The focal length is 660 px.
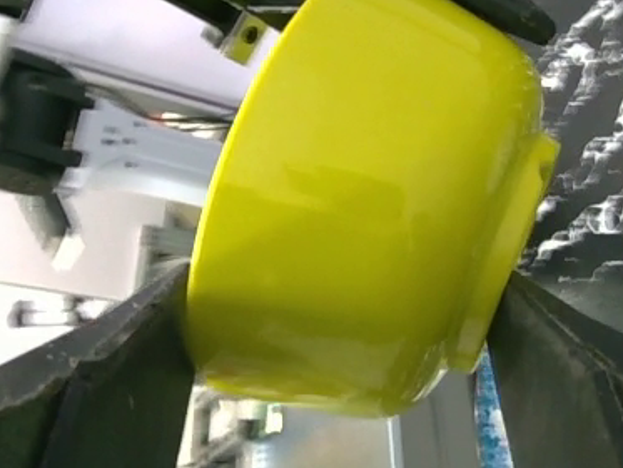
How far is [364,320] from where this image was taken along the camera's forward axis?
11.9 centimetres

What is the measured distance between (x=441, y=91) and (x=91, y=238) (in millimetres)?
2716

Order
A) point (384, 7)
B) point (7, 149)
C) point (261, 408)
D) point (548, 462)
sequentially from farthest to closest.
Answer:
1. point (261, 408)
2. point (7, 149)
3. point (384, 7)
4. point (548, 462)

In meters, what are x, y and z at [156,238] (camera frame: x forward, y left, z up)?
(2.730, 0.634, -0.014)

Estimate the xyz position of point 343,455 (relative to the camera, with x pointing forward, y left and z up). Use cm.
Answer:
(72.8, -3.5, -24.0)

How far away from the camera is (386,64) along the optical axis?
11.6cm

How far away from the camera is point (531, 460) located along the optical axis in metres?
0.108

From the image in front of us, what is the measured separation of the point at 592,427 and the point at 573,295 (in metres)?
0.409

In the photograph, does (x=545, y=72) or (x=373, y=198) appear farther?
(x=545, y=72)

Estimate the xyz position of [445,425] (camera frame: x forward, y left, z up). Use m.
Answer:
(0.567, -0.115, -0.163)

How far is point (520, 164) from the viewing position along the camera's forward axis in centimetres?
12.5

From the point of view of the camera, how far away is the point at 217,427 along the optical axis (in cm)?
113.2

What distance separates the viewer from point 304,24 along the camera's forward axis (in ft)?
0.379

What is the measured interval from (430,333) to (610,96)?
1.337 feet

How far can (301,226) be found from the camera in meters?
0.114

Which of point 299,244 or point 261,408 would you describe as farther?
point 261,408

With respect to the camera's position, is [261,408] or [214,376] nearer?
[214,376]

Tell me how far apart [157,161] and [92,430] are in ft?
1.476

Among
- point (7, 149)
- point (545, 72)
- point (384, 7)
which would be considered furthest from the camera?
point (545, 72)

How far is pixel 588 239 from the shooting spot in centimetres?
45.8

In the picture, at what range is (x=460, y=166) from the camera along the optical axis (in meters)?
0.116

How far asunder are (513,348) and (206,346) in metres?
0.057

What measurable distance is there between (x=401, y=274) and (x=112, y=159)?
421 mm
